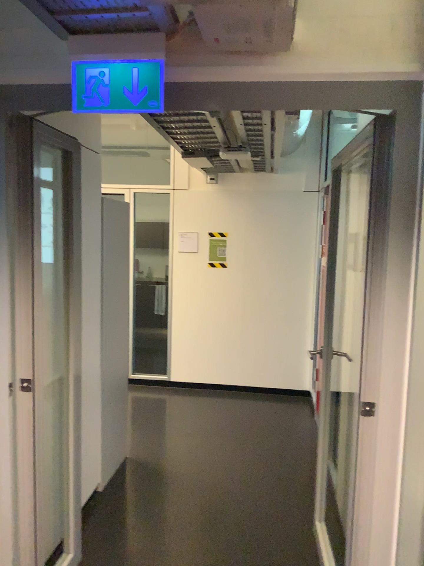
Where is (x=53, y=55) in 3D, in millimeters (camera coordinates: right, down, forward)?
(-551, -771, 1634)

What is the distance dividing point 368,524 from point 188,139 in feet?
8.14

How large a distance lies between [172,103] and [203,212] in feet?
10.9

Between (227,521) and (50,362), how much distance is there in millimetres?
1428

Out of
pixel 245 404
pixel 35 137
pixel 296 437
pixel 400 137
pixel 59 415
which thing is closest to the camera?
pixel 400 137

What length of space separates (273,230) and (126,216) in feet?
6.73

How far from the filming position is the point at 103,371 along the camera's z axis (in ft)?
10.2

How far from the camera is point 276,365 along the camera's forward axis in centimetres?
493

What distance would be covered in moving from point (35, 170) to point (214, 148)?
1.73m

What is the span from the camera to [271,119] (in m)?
2.97

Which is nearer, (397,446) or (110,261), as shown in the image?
(397,446)

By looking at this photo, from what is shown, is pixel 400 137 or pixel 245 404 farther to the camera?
pixel 245 404

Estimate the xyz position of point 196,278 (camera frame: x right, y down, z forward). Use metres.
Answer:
(-0.16, 0.02, 4.98)

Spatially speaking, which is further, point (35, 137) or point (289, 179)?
point (289, 179)

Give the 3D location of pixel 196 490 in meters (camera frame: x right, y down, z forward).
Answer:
(-0.09, 1.39, 3.04)

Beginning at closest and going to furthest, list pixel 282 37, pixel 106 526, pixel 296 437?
pixel 282 37, pixel 106 526, pixel 296 437

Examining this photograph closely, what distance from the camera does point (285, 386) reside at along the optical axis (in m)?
4.90

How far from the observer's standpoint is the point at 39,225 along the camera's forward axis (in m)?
1.89

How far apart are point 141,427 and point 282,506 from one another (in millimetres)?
1555

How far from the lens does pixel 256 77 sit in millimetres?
1566

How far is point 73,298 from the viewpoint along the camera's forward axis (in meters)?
2.27

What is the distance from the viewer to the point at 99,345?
2992mm

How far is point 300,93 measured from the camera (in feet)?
5.08
